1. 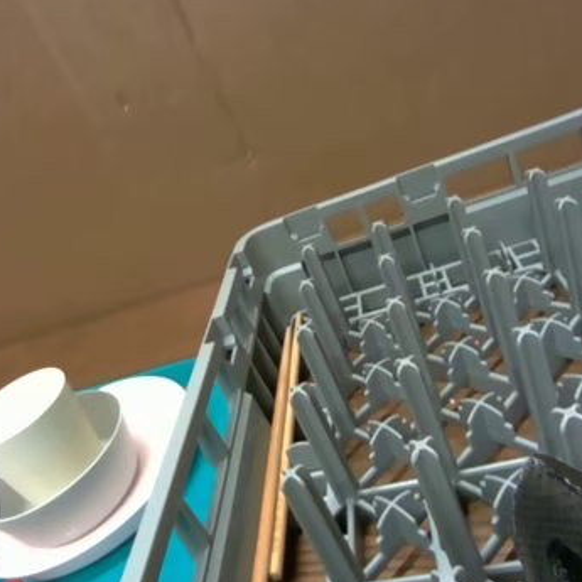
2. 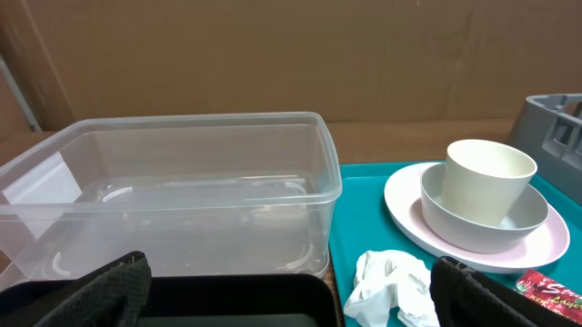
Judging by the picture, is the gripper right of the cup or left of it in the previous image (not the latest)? Right
